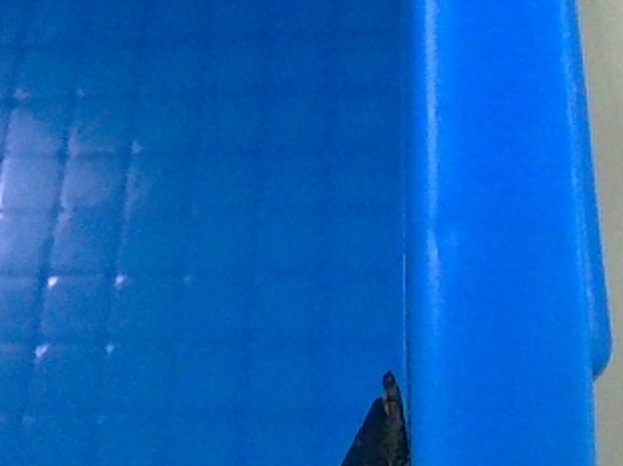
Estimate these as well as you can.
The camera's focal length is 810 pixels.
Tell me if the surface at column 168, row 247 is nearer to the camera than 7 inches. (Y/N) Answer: N
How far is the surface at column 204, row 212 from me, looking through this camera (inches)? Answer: That's 9.9 inches.
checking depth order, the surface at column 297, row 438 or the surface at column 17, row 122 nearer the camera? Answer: The closer one is the surface at column 297, row 438.
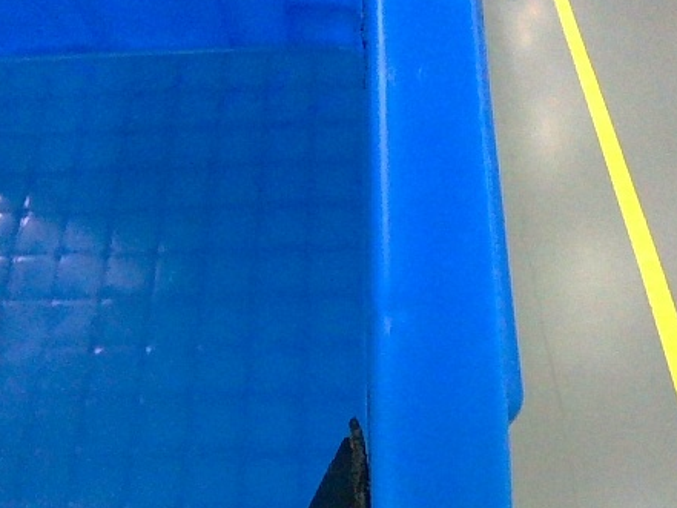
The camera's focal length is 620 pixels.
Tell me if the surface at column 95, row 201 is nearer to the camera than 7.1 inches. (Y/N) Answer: N
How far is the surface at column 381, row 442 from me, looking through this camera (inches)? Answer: That's 2.7 inches.
